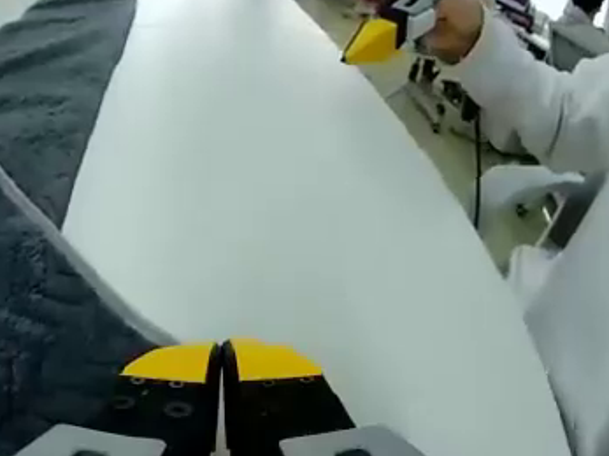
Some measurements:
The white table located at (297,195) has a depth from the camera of 0.258 metres.
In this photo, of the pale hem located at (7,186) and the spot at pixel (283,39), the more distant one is the spot at pixel (283,39).
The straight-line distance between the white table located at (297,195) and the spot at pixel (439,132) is 2.122 metres.
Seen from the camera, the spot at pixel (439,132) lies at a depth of 2.128 metres.
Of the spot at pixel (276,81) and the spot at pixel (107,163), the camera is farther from the spot at pixel (276,81).
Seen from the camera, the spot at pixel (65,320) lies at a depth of 0.144 metres.
